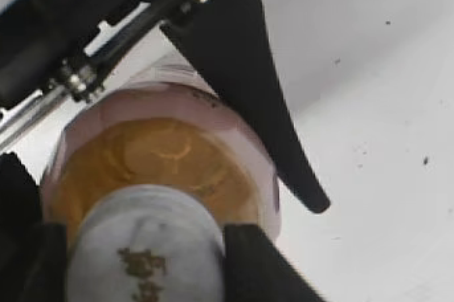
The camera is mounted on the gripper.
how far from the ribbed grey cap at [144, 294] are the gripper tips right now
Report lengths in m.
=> 0.006
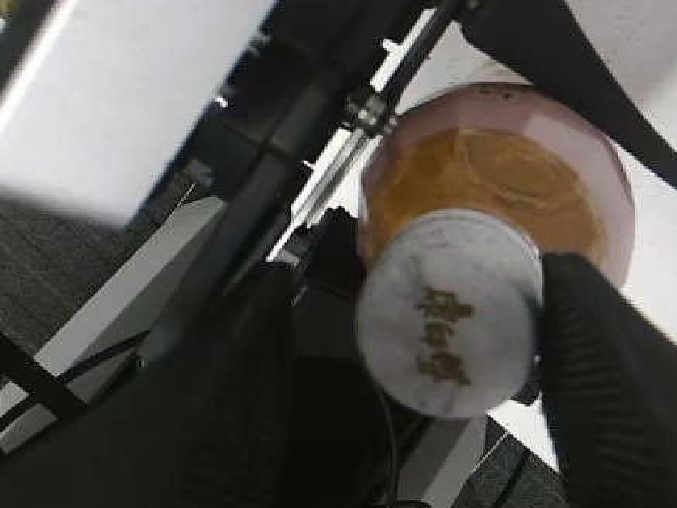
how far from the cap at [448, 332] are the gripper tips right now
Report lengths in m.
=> 0.006
